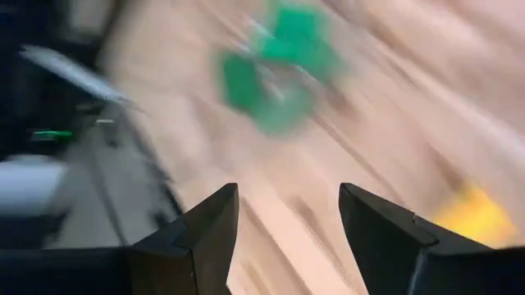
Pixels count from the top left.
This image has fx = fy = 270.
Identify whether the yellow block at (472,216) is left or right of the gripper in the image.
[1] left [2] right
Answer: [2]
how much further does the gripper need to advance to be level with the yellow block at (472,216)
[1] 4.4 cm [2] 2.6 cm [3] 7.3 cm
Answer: [3]
